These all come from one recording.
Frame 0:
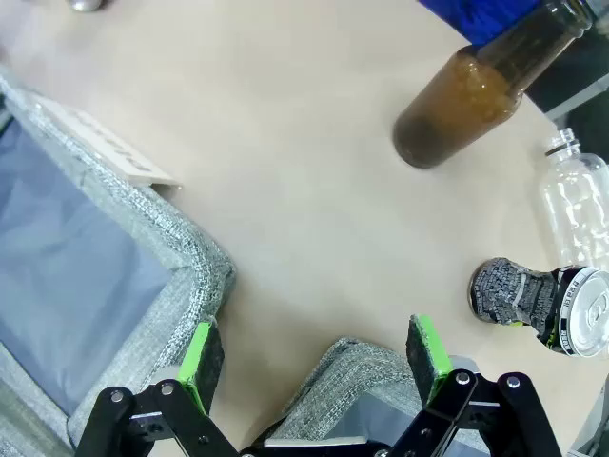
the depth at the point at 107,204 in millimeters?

216

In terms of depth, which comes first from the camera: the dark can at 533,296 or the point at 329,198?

dark can at 533,296

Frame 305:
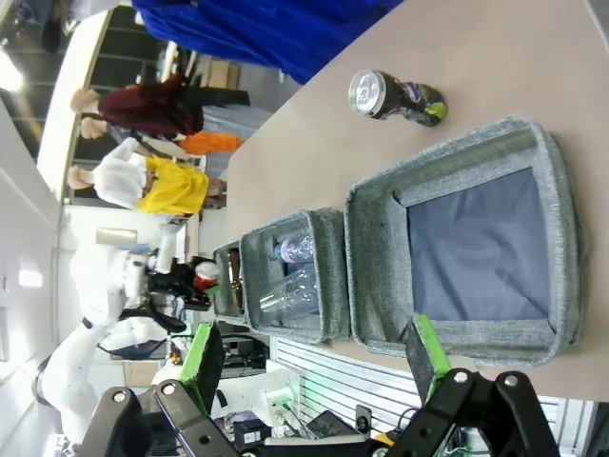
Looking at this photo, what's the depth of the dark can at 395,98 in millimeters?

373

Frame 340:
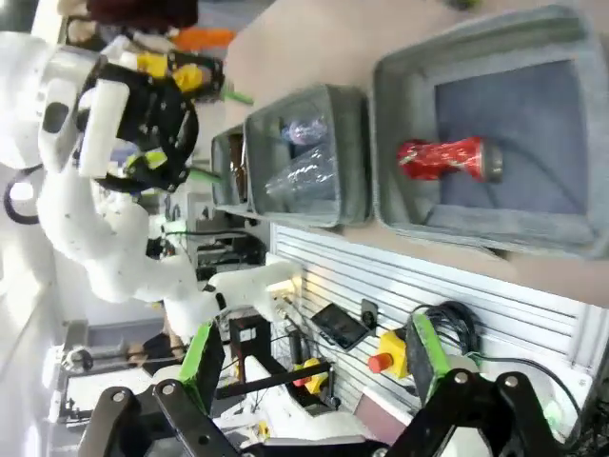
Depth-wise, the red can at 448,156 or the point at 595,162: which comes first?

point at 595,162

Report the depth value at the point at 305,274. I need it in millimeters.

1024

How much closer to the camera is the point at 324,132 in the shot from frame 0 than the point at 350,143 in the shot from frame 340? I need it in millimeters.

213

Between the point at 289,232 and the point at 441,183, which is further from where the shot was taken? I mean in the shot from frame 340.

point at 289,232

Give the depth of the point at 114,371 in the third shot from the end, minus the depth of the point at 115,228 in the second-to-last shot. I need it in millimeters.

-5036

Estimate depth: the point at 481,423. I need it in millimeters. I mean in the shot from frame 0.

91

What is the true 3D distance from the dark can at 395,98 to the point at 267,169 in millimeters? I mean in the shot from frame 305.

594

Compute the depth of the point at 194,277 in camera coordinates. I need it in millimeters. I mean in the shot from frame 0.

150

